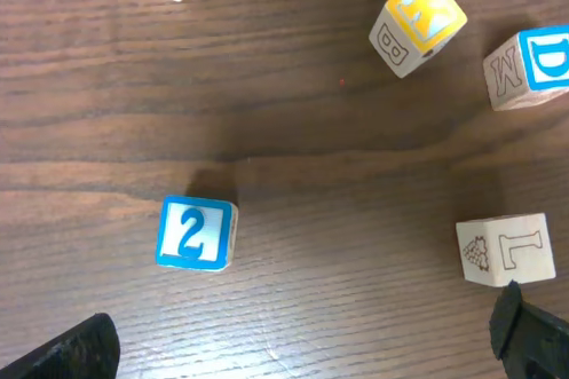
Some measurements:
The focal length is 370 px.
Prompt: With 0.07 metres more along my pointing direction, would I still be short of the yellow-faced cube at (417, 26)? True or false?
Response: True.

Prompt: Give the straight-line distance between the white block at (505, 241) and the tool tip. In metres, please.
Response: 0.123

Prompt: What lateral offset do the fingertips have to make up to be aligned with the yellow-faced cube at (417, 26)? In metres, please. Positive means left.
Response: -0.056

